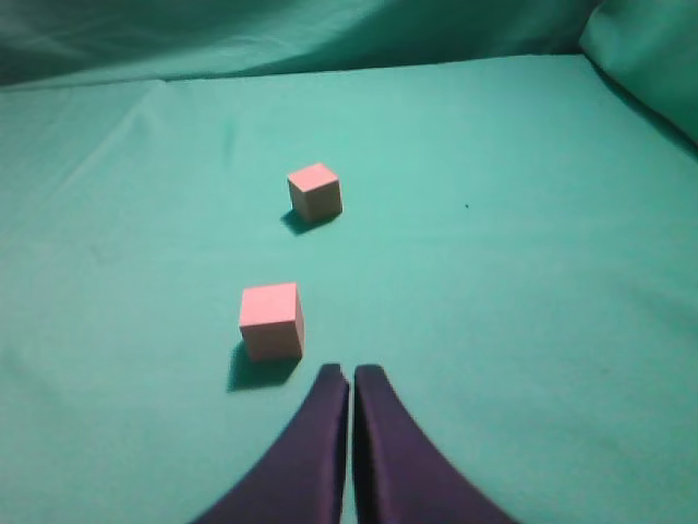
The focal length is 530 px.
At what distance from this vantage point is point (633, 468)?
231 mm

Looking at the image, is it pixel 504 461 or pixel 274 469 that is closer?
pixel 274 469

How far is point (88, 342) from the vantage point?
1.079 ft

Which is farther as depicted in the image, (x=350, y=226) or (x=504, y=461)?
(x=350, y=226)

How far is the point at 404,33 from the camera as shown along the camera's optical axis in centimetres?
67.0

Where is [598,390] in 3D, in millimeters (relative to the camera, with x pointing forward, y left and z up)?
(264, -121, -72)

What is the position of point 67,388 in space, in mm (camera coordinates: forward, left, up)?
(300, 158, -81)

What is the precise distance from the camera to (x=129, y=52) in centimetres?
70.6

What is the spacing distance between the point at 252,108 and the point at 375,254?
309 mm

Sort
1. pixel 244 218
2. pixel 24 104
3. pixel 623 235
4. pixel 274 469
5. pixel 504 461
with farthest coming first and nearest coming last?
pixel 24 104, pixel 244 218, pixel 623 235, pixel 504 461, pixel 274 469

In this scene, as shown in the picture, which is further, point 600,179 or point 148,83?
point 148,83

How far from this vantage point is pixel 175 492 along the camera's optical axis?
0.24 m

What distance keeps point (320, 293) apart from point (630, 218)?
0.22 meters

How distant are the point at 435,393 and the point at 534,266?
0.12m

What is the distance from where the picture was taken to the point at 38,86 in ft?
2.41

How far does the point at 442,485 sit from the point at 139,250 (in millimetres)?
373

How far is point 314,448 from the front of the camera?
81 millimetres

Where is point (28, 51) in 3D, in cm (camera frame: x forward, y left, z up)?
(71.2, 42.6, 25.1)

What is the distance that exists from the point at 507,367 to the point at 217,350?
0.531ft

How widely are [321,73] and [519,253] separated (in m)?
0.41

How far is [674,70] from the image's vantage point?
0.47m

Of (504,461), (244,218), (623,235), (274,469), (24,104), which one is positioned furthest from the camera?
(24,104)

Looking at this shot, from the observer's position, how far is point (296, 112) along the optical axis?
1.891 feet
